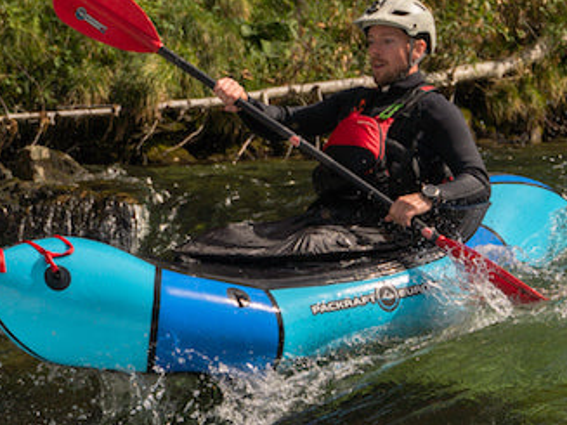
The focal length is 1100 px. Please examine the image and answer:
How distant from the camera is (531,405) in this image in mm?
3406

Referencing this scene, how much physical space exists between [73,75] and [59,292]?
4931 mm

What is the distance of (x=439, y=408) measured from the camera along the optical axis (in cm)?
346

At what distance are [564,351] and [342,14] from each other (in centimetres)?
692

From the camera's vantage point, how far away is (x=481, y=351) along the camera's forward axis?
3964 millimetres

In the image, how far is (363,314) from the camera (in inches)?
162

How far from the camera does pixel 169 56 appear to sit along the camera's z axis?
4.86 metres

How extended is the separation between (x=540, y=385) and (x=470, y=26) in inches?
282

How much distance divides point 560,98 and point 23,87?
16.4 feet

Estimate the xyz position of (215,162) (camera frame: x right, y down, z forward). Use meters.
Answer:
(-0.52, -0.38, 8.36)

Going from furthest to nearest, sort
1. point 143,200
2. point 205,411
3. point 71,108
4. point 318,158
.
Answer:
point 71,108
point 143,200
point 318,158
point 205,411

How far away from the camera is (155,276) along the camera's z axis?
3.70 m

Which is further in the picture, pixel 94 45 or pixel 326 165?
pixel 94 45

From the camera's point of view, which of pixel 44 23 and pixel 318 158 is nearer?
pixel 318 158

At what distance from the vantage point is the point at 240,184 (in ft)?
24.2

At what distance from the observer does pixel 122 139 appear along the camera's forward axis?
8.35 meters

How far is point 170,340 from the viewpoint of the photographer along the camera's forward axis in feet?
12.1

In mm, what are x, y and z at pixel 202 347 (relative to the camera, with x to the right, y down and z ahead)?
(-279, 462, 3729)

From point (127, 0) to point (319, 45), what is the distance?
4763mm

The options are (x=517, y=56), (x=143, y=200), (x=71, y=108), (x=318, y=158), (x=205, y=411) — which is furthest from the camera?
(x=517, y=56)

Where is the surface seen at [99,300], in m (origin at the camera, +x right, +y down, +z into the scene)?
(-0.61, 0.29, 3.58)

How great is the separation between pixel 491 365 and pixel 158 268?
1.19 m

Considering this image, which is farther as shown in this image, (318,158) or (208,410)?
(318,158)
